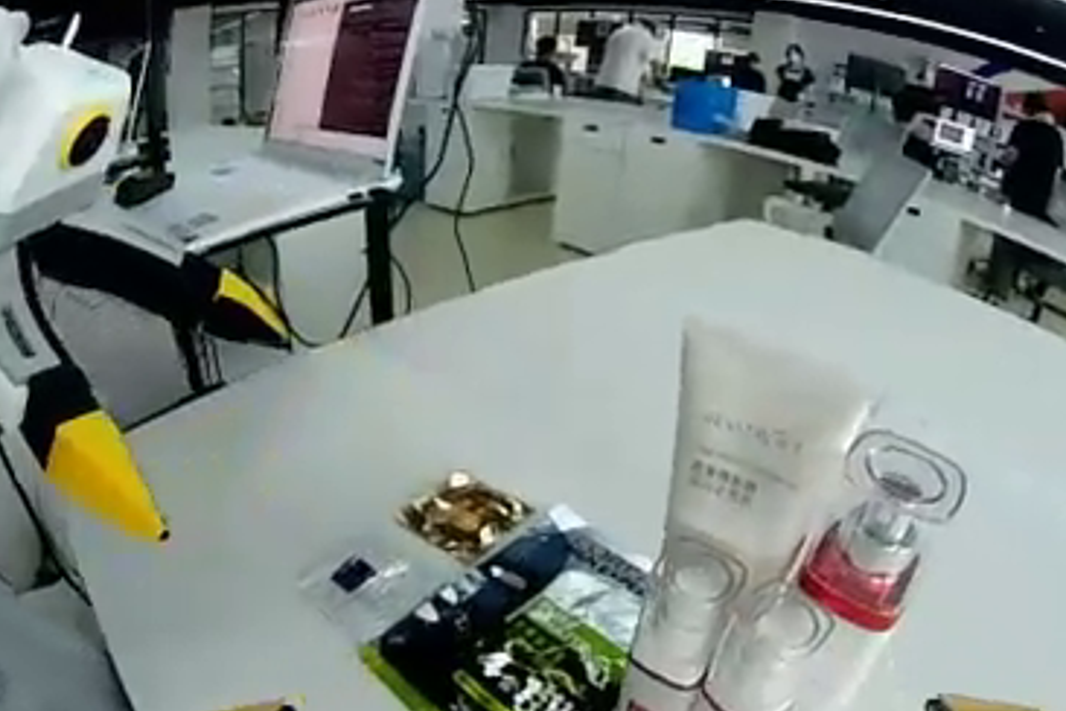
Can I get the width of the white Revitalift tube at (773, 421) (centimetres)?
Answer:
5.2 centimetres
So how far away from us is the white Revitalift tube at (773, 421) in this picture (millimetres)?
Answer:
181 millimetres
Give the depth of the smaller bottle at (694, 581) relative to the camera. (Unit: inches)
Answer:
7.4 inches
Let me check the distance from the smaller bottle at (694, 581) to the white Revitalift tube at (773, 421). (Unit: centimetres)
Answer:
5.5 centimetres
